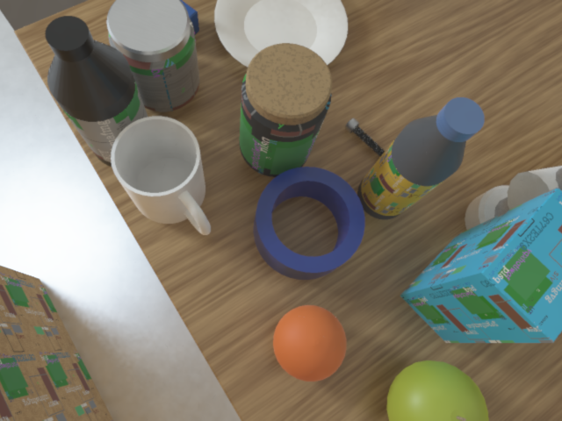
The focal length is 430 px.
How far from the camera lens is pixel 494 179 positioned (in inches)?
19.90

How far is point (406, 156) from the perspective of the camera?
1.172 ft

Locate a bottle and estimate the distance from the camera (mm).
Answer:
[420, 159], 349 mm

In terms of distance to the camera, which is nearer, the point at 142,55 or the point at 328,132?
the point at 142,55

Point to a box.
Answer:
(515, 274)

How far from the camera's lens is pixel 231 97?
49.9cm

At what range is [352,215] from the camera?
421 millimetres

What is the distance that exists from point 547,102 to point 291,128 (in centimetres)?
37.4

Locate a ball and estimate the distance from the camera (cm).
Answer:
(309, 343), 36.4 cm

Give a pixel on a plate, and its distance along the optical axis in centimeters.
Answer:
[281,24], 53.1 centimeters

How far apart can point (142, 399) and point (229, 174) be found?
3.021 ft

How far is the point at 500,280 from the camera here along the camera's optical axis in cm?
30.6

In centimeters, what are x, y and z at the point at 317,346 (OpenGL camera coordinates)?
(3.0, -11.4, -36.3)

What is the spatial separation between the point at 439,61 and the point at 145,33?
1.174 feet

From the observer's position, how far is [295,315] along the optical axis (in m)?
0.38

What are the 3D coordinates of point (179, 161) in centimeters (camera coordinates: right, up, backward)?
(-11.0, 5.3, -46.4)

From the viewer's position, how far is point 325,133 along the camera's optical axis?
1.635ft

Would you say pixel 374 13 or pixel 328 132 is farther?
pixel 374 13

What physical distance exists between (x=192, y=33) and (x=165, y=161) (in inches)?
5.24

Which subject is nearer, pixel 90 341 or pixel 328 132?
pixel 328 132

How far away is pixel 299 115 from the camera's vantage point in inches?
13.92
